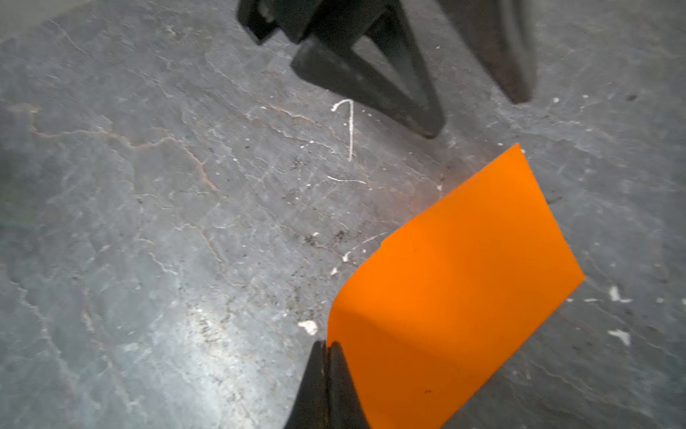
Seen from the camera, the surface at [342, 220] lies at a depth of 0.189m.
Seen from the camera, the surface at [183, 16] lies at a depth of 0.298m.
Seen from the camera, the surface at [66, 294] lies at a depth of 0.180m.
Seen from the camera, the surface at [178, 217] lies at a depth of 0.197m.
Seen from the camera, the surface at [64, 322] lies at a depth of 0.172m.
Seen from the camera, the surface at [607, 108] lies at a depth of 0.213m.
